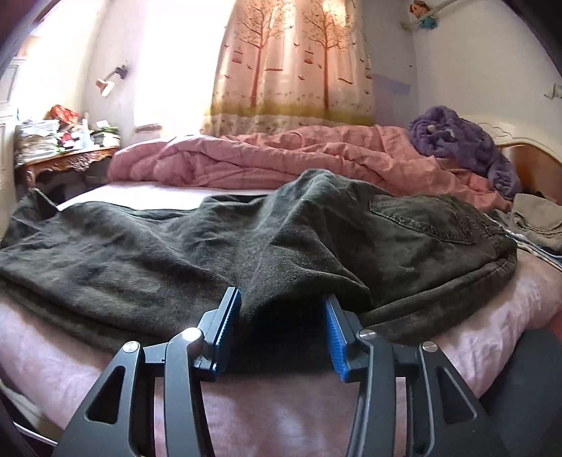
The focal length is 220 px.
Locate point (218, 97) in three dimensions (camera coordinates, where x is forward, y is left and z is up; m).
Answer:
(1.168, 0.414, 0.919)

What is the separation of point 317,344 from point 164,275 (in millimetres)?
118

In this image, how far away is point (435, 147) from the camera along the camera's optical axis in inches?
24.25

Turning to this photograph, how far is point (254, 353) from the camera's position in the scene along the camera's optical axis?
10.8 centimetres

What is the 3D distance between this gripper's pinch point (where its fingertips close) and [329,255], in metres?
0.04

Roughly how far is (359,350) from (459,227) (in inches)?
9.56

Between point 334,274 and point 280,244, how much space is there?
1.63 inches

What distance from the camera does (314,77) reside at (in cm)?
114.8

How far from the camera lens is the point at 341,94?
4.052ft

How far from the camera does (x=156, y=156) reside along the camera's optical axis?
25.59 inches

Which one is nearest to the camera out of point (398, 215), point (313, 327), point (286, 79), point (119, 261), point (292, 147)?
point (313, 327)

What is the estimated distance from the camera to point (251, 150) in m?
0.59

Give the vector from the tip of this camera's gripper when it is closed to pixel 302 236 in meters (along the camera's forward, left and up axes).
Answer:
(0.016, -0.014, 0.037)

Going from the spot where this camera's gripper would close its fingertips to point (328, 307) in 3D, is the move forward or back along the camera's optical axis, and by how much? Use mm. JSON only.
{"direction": "back", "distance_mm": 29}

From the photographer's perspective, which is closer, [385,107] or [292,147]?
[292,147]

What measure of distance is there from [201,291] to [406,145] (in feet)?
2.88

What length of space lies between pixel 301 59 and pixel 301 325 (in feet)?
5.02

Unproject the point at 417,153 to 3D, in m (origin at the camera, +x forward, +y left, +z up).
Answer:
(0.648, -0.512, 0.314)

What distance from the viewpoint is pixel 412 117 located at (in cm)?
137.2

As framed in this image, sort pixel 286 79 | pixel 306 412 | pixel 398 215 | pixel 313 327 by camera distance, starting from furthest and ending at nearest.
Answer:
1. pixel 286 79
2. pixel 398 215
3. pixel 313 327
4. pixel 306 412

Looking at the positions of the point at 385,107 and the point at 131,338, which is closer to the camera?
the point at 131,338

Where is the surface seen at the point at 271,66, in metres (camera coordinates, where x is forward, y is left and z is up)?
(1.115, 0.065, 1.143)

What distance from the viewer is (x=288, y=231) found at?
5.82 inches

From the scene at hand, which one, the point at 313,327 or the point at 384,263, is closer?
the point at 313,327

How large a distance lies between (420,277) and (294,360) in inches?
4.97

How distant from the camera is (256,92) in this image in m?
1.23

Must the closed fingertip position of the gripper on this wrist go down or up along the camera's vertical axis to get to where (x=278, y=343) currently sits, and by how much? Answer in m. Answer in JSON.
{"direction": "down", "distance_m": 0.024}
